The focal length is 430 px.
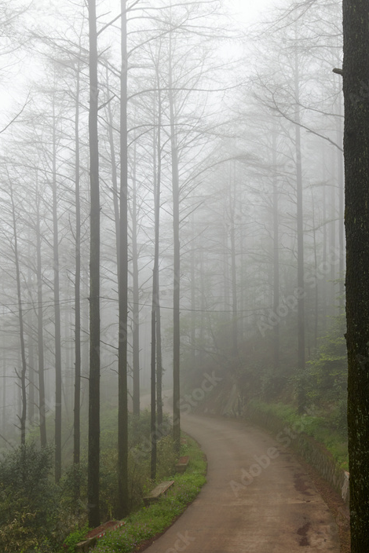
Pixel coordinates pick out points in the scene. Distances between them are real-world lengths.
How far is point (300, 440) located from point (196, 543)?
8.24m

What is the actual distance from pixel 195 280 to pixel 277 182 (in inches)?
613

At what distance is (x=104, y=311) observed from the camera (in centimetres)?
6138

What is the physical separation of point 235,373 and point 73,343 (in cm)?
2155

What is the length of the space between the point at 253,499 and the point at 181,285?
27291mm

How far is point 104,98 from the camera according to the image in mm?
14513

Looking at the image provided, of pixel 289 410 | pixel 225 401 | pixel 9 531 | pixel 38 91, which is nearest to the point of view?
pixel 9 531

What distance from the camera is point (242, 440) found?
18377 millimetres

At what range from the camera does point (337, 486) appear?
34.5 feet

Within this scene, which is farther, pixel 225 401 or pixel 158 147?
pixel 225 401

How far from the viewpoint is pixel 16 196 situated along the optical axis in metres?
18.9

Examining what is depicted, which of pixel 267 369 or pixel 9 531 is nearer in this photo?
pixel 9 531

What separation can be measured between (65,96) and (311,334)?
1814 cm

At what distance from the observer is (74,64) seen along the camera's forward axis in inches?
479

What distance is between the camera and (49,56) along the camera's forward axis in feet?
38.2

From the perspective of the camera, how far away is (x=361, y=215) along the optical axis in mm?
4105

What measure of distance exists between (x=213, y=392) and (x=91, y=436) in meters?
21.3

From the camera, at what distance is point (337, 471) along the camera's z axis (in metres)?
10.8

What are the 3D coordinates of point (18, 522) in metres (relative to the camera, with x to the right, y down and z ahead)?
(-3.77, 5.59, 9.38)

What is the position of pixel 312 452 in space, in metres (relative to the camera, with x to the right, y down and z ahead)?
(4.33, 5.95, 13.63)

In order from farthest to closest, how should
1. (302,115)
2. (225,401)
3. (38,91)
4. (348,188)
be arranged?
(225,401)
(302,115)
(38,91)
(348,188)

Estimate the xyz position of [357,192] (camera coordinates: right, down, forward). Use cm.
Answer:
(170, -82, 417)

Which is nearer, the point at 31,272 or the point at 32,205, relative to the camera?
the point at 32,205
